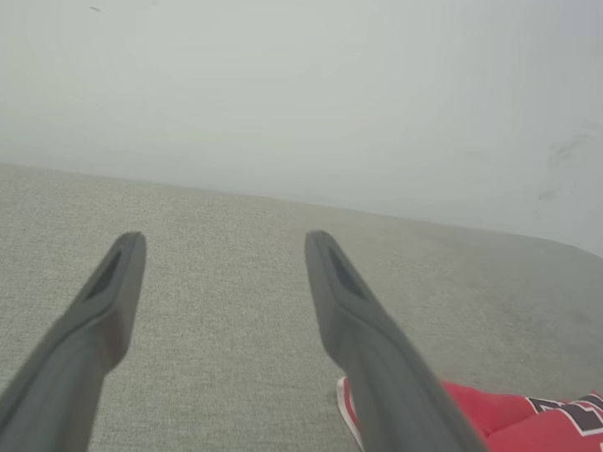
In this image, the surface at (380, 81) is behind the surface at (285, 377) by roughly 14.7 inches.
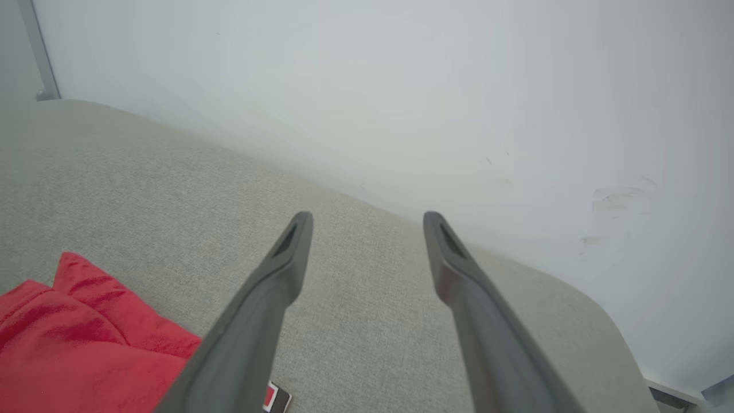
In this image, the surface at (277, 180) is behind the surface at (208, 310) by roughly 8.4 inches.
